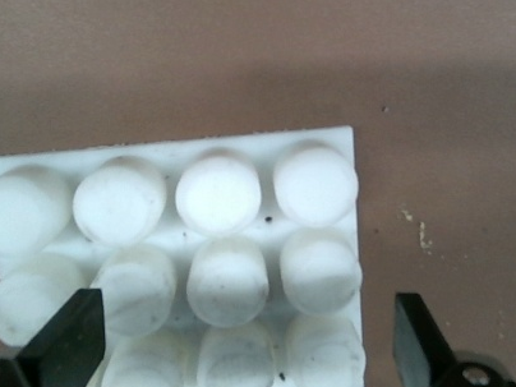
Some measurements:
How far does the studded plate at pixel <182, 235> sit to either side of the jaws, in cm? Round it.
left: 3 cm
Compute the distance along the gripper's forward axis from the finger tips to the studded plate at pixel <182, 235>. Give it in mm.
14 mm
